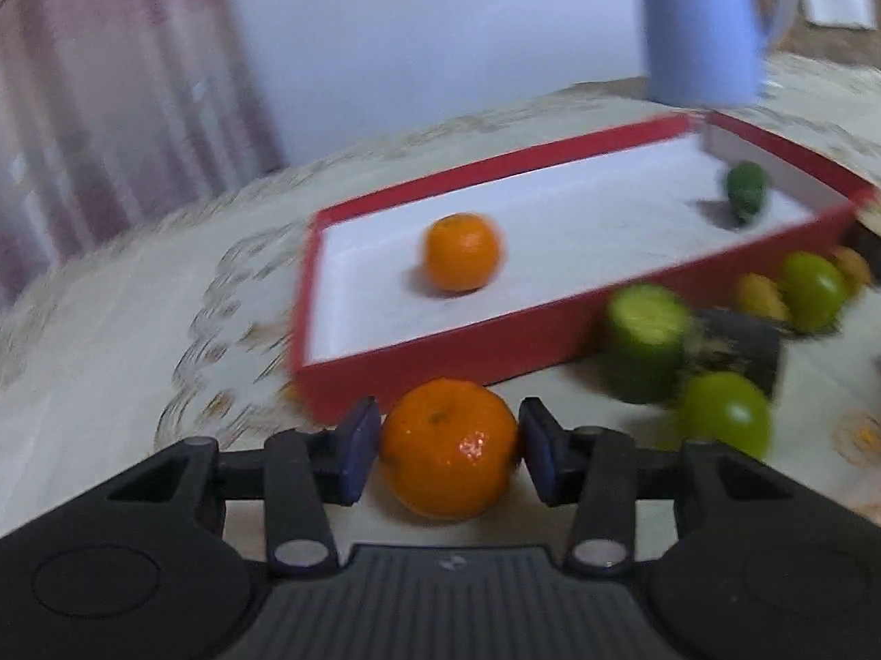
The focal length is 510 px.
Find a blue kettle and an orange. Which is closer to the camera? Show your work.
Blue kettle: at (706, 35), depth ≈ 46.3 cm
Orange: at (449, 447), depth ≈ 12.4 cm
Comparison: 12.4 < 46.3
Closer: orange
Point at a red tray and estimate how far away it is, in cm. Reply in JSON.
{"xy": [604, 210], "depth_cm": 31.8}
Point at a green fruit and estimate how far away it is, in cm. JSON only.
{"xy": [725, 407], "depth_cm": 13.0}
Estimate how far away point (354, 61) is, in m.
1.146
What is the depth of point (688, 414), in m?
0.136
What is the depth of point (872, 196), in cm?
19.9
